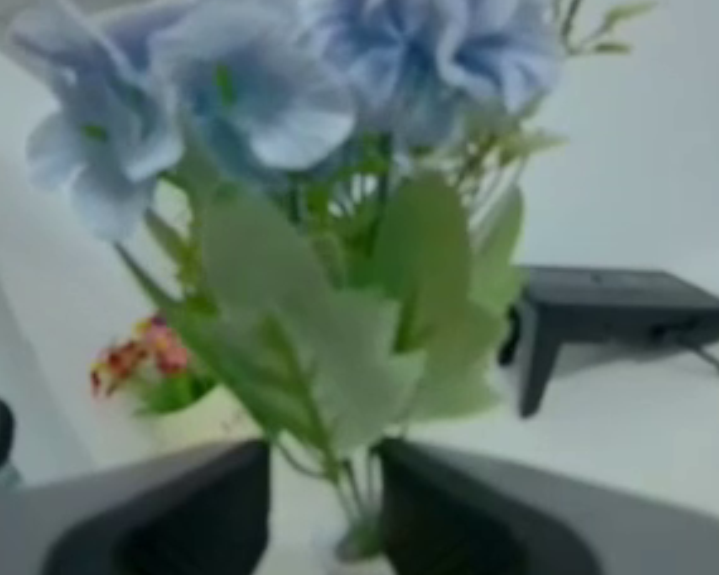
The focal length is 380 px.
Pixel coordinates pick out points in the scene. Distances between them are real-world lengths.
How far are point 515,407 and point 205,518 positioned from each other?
30.8 cm

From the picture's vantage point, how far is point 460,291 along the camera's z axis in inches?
4.38

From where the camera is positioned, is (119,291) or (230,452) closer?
(230,452)

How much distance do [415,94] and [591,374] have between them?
0.317 meters

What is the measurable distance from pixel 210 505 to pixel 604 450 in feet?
0.888

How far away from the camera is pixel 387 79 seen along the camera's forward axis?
9.4cm

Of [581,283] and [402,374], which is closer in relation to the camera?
[402,374]

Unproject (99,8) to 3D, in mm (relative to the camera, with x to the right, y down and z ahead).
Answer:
(-371, -404, 389)

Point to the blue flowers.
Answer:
(309, 102)

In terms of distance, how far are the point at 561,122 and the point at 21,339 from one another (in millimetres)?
650

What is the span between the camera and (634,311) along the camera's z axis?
25.7cm

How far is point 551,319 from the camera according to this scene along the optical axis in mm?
266

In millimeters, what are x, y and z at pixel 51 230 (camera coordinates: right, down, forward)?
(-415, -71, 413)

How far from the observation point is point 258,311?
0.100 metres

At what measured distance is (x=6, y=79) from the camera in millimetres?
364

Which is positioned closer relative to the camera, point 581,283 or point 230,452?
point 230,452

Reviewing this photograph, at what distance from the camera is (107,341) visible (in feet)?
1.498

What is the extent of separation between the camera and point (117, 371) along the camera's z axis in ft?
1.188
